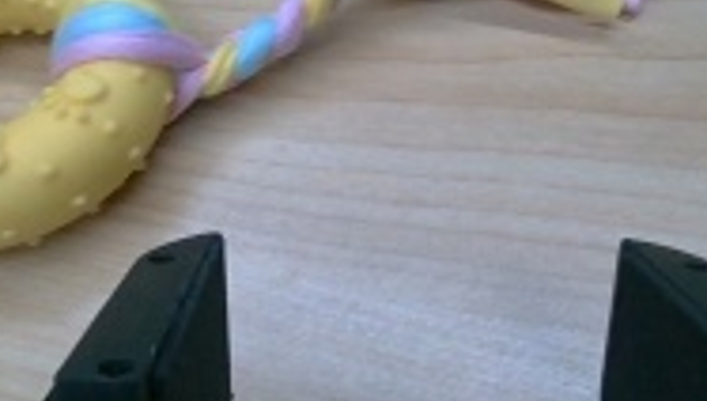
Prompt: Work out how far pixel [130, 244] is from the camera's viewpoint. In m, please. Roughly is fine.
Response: about 0.14 meters

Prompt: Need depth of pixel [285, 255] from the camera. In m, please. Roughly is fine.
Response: about 0.14 meters

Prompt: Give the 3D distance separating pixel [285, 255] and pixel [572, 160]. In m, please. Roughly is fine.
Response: about 0.05 meters

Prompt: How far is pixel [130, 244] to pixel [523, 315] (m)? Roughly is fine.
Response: about 0.07 meters

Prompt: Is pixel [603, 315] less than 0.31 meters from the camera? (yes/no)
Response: yes

